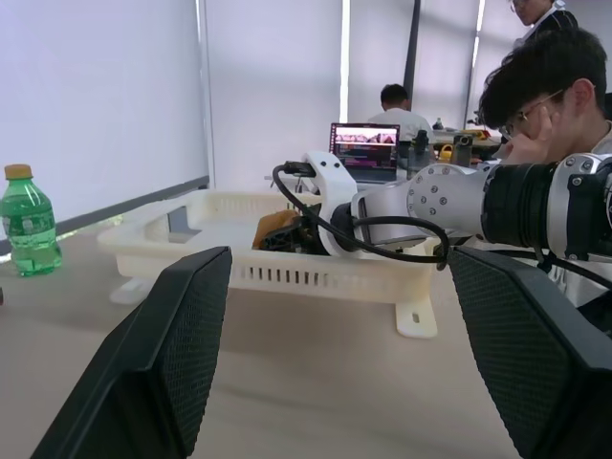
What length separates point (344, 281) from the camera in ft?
1.102

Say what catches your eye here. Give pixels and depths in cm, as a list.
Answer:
- big off-white plastic basket [315,272]: 33.6 cm

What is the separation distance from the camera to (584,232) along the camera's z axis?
231 millimetres

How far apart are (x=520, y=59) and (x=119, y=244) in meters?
0.829

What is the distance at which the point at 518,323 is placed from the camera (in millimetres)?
70

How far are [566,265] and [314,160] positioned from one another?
0.734 ft

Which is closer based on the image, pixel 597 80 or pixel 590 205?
pixel 590 205

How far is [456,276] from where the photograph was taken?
10.2 centimetres

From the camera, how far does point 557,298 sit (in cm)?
6.8

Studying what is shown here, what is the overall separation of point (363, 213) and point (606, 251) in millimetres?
168

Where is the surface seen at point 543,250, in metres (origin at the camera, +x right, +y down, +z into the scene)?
(0.166, 0.013, 0.261)

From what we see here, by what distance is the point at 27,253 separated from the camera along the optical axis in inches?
20.42

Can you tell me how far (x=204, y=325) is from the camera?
0.079 m

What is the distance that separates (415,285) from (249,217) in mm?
346

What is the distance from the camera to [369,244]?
0.310m

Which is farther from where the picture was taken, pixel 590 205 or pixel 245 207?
pixel 245 207

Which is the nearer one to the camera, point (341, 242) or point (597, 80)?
point (341, 242)

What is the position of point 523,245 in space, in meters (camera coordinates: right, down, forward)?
(0.155, 0.010, 0.267)
